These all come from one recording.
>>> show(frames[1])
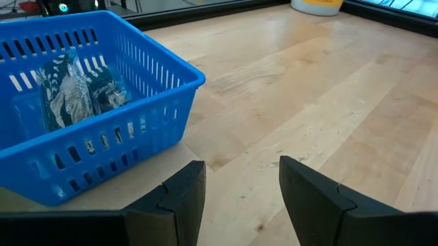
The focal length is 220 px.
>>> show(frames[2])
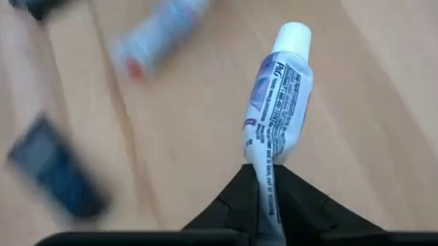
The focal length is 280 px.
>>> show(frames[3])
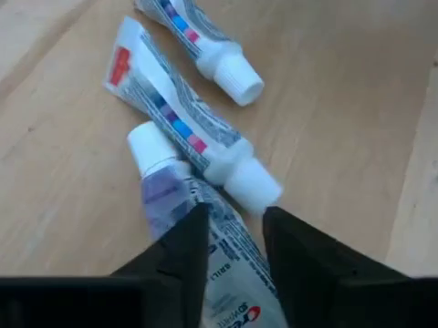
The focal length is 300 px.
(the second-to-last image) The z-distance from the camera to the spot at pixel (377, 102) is 7.3 inches.
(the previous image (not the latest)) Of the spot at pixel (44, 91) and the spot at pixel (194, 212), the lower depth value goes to the spot at pixel (194, 212).
